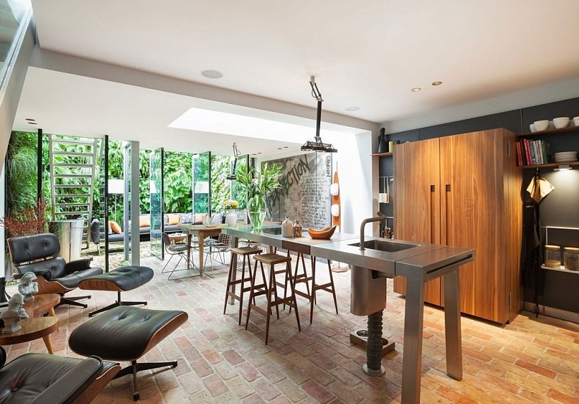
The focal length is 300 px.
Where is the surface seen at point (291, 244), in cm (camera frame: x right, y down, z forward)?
(2, 40, 282)

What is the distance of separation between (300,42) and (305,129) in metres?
4.01

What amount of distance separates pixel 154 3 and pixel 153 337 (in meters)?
2.30

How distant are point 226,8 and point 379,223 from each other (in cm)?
415

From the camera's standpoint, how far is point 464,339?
9.74ft

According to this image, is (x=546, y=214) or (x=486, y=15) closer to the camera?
(x=486, y=15)

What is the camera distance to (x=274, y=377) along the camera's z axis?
7.77 ft

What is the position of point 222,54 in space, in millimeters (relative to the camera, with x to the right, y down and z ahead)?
(-615, -1356, 2770)

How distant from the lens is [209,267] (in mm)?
6174

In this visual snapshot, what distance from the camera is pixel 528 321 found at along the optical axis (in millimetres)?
3367

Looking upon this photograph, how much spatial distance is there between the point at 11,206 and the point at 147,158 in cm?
428

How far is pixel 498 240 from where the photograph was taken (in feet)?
10.5

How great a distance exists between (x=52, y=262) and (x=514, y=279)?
570 cm

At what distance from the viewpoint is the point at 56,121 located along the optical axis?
4.60 m

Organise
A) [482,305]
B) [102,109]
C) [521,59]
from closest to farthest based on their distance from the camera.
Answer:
[521,59] → [482,305] → [102,109]

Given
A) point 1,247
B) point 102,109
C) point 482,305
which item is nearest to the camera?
point 482,305

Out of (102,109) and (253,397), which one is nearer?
(253,397)

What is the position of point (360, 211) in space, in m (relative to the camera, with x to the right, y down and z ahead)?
(1.32, 0.17, 5.50)

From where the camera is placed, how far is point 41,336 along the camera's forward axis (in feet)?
7.43

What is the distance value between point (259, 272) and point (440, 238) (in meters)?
3.10

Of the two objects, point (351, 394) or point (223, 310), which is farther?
point (223, 310)

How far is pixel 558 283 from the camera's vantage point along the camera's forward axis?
135 inches

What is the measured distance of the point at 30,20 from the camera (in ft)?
8.27
